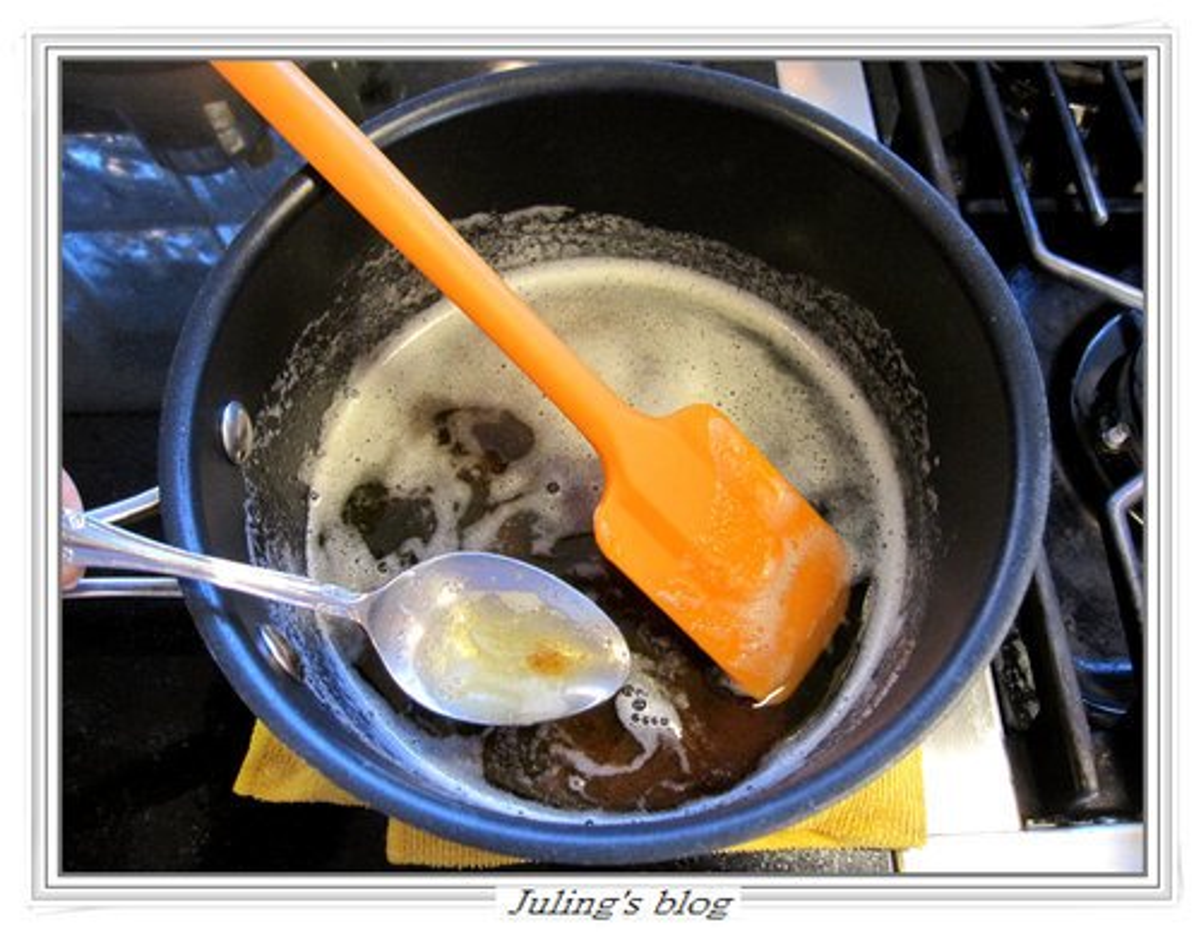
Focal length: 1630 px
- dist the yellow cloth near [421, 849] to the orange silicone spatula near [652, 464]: 101 mm.
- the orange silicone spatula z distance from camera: 381 mm.
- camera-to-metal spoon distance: 369 mm.
